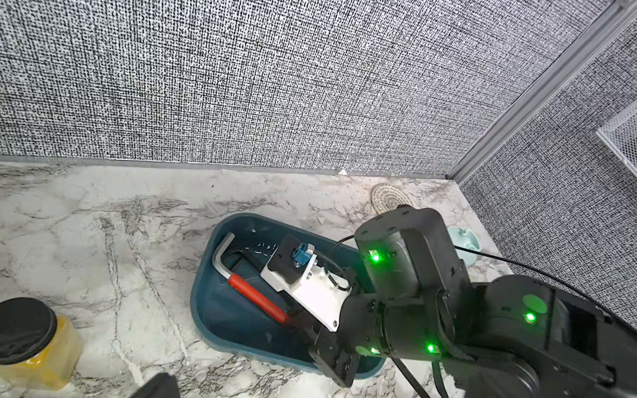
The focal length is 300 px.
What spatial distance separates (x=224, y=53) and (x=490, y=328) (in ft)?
1.351

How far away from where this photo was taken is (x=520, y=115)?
27.84 inches

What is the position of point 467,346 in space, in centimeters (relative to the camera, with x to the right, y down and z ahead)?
(9.7, 9.0, 19.2)

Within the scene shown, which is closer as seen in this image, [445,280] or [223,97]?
[445,280]

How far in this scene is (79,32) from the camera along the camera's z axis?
340 millimetres

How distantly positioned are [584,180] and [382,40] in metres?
0.496

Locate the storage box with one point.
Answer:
[235,338]

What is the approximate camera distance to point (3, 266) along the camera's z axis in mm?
308

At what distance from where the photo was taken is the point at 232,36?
1.300ft

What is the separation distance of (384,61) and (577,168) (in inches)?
18.19

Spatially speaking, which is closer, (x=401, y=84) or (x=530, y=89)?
(x=401, y=84)

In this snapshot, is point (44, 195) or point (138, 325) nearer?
point (138, 325)

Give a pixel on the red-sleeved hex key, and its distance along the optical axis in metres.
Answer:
(256, 298), 0.376 metres

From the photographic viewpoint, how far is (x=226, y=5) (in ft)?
1.214

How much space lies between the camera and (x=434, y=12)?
1.551 feet

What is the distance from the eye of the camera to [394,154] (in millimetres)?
693

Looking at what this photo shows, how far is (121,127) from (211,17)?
0.193 meters

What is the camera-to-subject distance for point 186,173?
468 mm

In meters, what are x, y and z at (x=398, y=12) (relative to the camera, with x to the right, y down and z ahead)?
(0.116, -0.253, 0.453)
